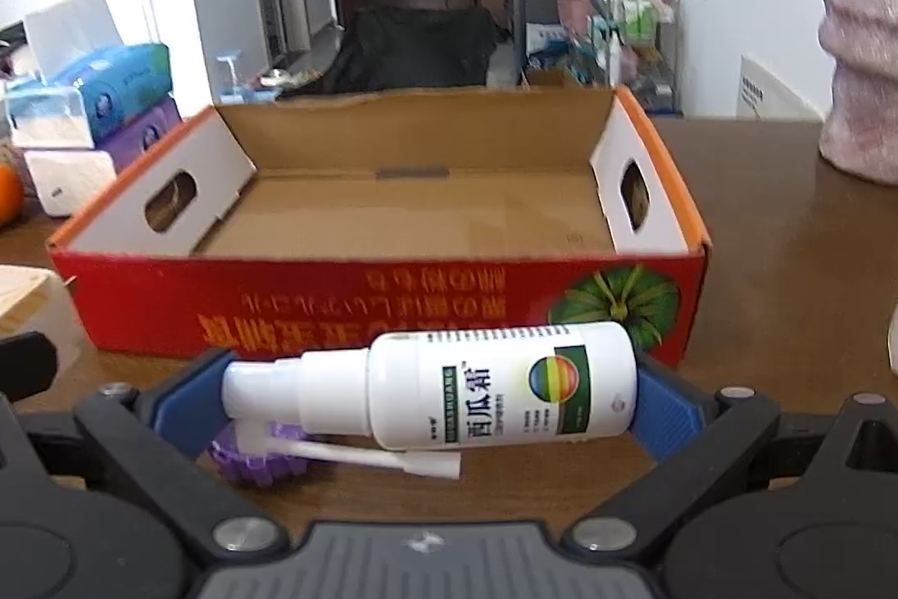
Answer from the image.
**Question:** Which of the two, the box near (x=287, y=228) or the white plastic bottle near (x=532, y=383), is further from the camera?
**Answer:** box

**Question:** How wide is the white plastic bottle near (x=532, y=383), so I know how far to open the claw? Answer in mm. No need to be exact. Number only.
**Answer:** 25

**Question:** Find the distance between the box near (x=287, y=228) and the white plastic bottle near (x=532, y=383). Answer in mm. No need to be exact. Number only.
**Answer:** 335

